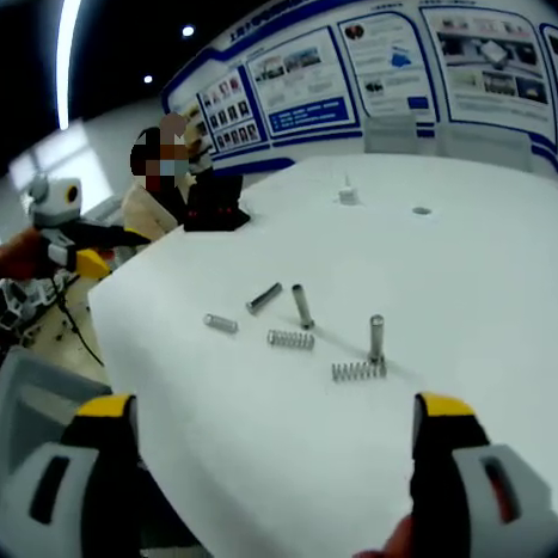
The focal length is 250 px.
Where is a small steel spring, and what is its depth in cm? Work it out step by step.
Location: (276, 337)
Edges: (267, 337), (314, 342)
Size in the image = √((314 - 267)² + (342 - 337)²) = 47 px
Real size ≈ 5.4 cm
Depth = focal length · real size / size in the image = 250 · 5.4 / 47 = 28.7 cm
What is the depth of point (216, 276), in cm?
44.1
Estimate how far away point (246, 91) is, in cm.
233.4
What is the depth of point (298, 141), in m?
2.430
